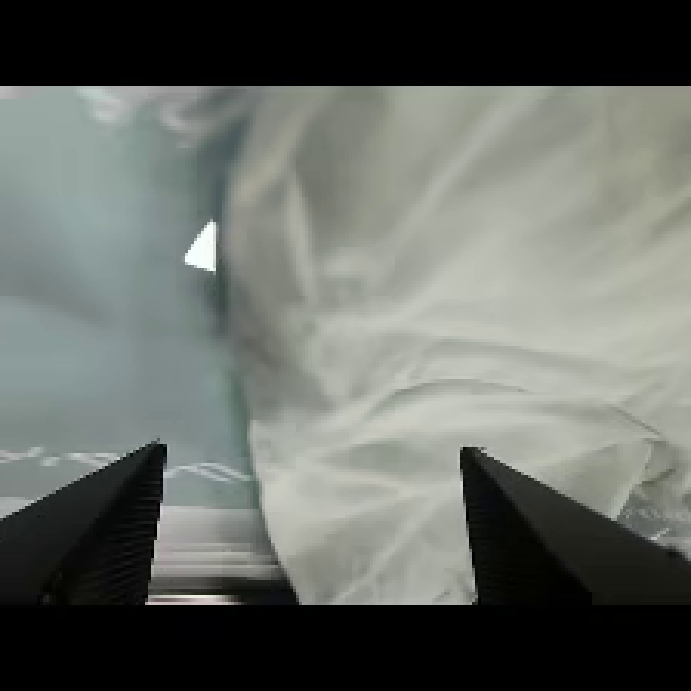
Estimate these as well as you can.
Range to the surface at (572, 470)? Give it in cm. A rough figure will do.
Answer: around 31 cm
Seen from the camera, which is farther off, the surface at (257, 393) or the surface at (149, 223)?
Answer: the surface at (257, 393)
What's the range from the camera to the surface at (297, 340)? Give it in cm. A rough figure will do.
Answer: around 20 cm
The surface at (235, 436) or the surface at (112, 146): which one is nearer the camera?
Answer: the surface at (112, 146)
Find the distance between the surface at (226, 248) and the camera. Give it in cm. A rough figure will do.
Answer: around 17 cm
